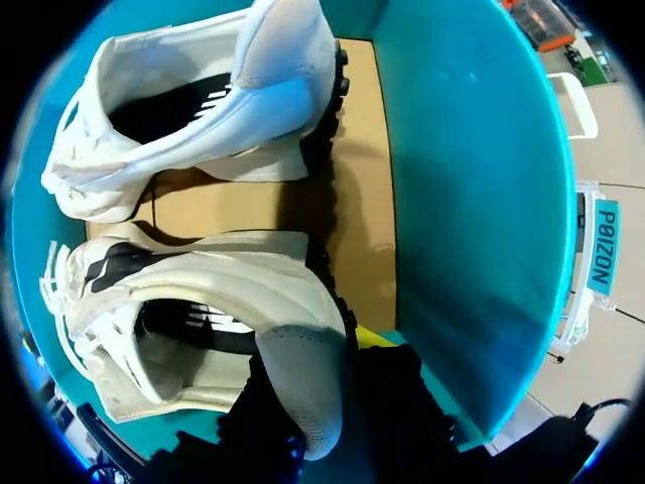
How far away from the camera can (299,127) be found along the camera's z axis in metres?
0.085

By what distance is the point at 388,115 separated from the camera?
144 millimetres

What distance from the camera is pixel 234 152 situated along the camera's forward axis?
0.260 ft

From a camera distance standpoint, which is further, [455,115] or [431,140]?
[431,140]

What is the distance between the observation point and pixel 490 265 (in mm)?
72

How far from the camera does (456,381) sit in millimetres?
90

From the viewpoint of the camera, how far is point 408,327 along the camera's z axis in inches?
6.17

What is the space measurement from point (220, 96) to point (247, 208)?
0.085m

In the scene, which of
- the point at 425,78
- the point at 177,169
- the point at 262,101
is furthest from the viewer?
the point at 177,169

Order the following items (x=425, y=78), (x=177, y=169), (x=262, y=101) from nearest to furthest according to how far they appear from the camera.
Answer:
(x=262, y=101), (x=425, y=78), (x=177, y=169)

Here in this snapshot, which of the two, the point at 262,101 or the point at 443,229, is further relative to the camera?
the point at 443,229

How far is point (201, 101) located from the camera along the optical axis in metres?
0.090

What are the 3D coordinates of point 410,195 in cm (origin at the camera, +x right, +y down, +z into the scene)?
(5.1, -3.6, 13.6)

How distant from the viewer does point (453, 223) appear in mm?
96

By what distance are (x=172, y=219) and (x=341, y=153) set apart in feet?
0.491

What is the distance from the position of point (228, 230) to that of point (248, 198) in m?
0.029

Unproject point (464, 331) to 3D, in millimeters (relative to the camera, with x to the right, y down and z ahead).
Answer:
(66, 43, 89)

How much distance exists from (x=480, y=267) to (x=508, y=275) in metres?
0.017

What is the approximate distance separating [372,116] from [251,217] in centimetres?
12.6

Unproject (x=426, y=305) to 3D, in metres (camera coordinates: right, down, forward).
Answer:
(0.060, 0.038, 0.128)

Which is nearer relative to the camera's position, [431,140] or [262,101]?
[262,101]

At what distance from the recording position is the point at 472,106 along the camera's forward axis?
62mm

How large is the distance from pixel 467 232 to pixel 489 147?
4.1 centimetres
